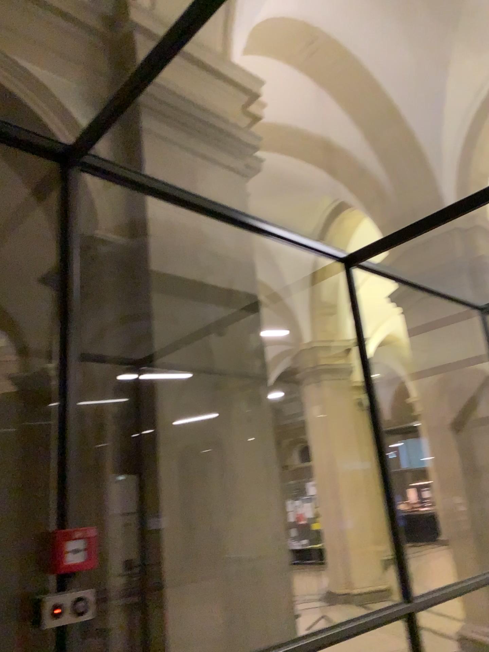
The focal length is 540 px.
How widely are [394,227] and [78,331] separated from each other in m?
1.99

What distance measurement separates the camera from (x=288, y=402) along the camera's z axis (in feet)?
10.4

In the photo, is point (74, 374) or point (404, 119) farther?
point (74, 374)

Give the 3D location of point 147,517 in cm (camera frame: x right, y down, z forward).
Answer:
(-46, 95, 259)

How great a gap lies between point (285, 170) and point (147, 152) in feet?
2.35

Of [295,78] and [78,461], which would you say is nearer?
[295,78]

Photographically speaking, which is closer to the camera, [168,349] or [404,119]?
[404,119]

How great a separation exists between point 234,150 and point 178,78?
559 mm

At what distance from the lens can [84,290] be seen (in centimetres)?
319

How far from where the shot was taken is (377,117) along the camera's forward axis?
2.37 metres

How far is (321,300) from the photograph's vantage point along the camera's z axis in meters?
3.51

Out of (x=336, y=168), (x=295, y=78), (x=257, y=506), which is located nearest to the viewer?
(x=295, y=78)

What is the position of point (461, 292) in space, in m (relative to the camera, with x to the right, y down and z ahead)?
(1.71, -0.21, 4.27)

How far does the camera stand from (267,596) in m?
2.82

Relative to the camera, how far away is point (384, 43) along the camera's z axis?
6.51 feet

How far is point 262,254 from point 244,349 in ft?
2.17

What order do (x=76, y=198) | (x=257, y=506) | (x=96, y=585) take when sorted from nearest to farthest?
(x=96, y=585) < (x=257, y=506) < (x=76, y=198)

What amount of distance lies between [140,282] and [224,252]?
1.96ft

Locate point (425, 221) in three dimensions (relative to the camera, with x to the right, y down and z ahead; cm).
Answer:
(109, -58, 324)

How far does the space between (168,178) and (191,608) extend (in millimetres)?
2034

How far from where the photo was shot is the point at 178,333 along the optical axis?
3037 mm

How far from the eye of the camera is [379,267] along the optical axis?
375 cm

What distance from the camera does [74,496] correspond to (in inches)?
106
